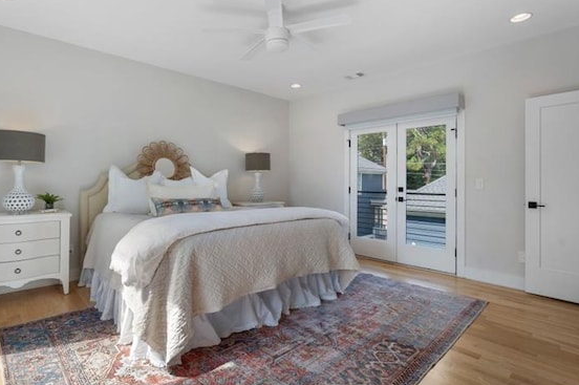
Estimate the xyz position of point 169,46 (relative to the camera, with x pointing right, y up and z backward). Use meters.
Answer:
(-1.28, 1.55, -3.32)

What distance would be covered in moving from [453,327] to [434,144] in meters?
2.27

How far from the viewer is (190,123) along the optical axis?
429 cm

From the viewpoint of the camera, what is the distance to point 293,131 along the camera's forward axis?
5.59 m

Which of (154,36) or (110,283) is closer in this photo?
(110,283)

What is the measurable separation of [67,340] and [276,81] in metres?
3.76

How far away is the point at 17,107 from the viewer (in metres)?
2.97

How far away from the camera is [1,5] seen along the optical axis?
8.30 ft

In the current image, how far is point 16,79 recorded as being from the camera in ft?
9.71

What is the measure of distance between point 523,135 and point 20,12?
4.83 m

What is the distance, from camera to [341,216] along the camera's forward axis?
311 cm

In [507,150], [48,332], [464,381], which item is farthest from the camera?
[507,150]

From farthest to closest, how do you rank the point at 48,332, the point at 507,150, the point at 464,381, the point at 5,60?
1. the point at 507,150
2. the point at 5,60
3. the point at 48,332
4. the point at 464,381

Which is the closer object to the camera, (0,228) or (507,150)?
(0,228)

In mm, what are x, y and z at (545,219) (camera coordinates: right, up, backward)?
(2411, -252, -3100)

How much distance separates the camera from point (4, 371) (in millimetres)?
1755

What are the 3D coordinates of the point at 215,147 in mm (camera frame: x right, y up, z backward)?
(-1075, 658, -4591)

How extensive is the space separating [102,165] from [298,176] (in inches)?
118

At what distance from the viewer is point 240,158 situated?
4.93 meters

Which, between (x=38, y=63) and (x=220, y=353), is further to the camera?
(x=38, y=63)

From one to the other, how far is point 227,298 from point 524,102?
134 inches

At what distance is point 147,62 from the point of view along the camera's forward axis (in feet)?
12.4

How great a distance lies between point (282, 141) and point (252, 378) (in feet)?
13.9
